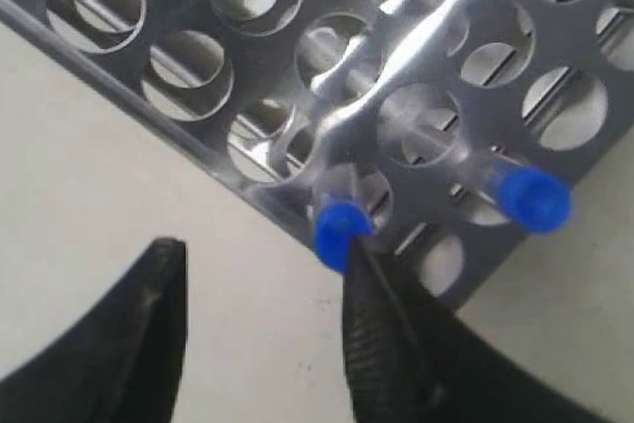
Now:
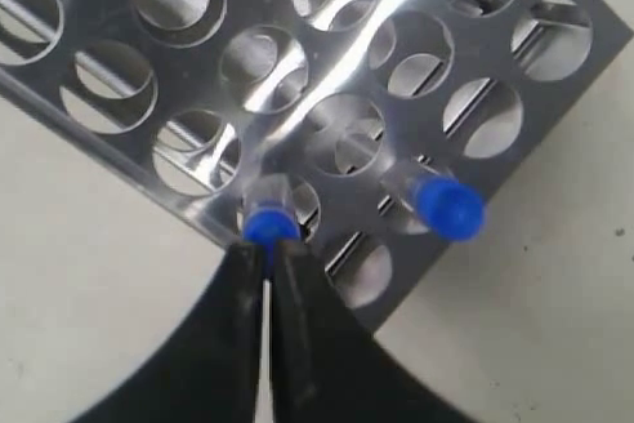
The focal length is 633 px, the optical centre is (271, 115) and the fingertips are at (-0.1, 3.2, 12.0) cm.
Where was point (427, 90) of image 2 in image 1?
[503, 80]
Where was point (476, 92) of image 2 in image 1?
[553, 82]
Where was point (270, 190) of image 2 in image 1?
[339, 180]
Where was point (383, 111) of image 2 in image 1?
[460, 101]
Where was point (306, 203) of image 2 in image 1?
[371, 191]
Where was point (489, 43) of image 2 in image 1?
[573, 30]
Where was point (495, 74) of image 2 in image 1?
[576, 62]
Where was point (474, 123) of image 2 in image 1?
[549, 114]
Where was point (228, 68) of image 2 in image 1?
[300, 58]
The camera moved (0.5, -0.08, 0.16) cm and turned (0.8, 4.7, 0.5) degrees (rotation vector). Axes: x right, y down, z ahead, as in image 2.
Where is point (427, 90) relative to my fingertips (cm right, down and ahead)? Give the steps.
Same point in image 1: (503, 80)
Lens distortion: small
Corrected for the turn = (503, 80) rotated by (-0.8, -4.7, -0.5) degrees = (445, 88)
Parallax in x = 445 - 427 = 18 px
Pixels from centre = 445 - 271 = 174 px
Depth = (focal length * move right - pixels from centre * move ahead) / parallax = (633 * 0.5 - 174 * 0.16) / 18 = (316.5 - 27.84) / 18 = 288.66 / 18 = 16.0 cm
Right of the camera = (x - centre x) * depth / focal length = (427 - 271) * 16.0 / 633 = 3.9 cm
Down from the camera = (y - centre y) * depth / focal length = (90 - 115) * 16.0 / 633 = -0.6 cm
From the fingertips = (right, down, depth) - fingertips = (3.9, -0.6, 16.0) - (-0.1, 3.2, 12.0) = (4.0, -3.8, 4.0) cm
Between the fingers? no
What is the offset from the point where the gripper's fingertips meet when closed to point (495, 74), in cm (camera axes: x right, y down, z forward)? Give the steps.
Same point in image 1: (576, 62)
Lens distortion: small
Corrected for the turn = (576, 62) rotated by (-0.8, -4.7, -0.5) degrees = (514, 70)
Parallax in x = 514 - 495 = 19 px
Pixels from centre = 514 - 271 = 243 px
Depth = (focal length * move right - pixels from centre * move ahead) / parallax = (633 * 0.5 - 243 * 0.16) / 19 = (316.5 - 38.88) / 19 = 277.62 / 19 = 14.6 cm
Right of the camera = (x - centre x) * depth / focal length = (495 - 271) * 14.6 / 633 = 5.2 cm
Down from the camera = (y - centre y) * depth / focal length = (74 - 115) * 14.6 / 633 = -0.9 cm
From the fingertips = (right, down, depth) - fingertips = (5.2, -0.9, 14.6) - (-0.1, 3.2, 12.0) = (5.3, -4.1, 2.6) cm
Between the fingers? no
